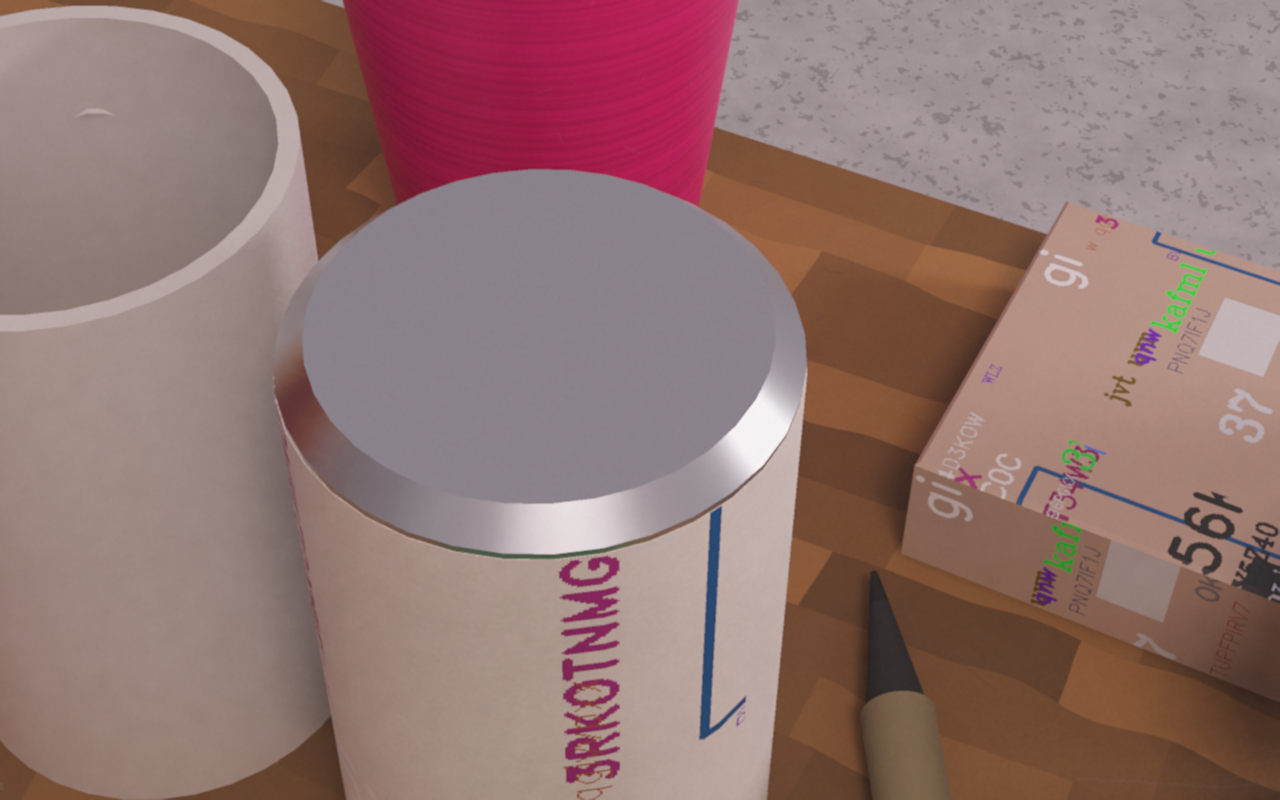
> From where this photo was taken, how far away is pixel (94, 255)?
approx. 0.348 meters
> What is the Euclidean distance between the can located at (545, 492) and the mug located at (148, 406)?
approx. 0.075 meters
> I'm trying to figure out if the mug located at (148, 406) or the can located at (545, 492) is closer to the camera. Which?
the can
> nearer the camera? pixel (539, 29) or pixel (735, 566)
pixel (735, 566)
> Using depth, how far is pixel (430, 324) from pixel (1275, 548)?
approx. 0.171 meters
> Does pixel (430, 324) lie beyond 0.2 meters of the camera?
yes
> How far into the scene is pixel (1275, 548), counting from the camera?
approx. 0.354 meters
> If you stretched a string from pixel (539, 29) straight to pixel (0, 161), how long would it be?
approx. 0.090 meters
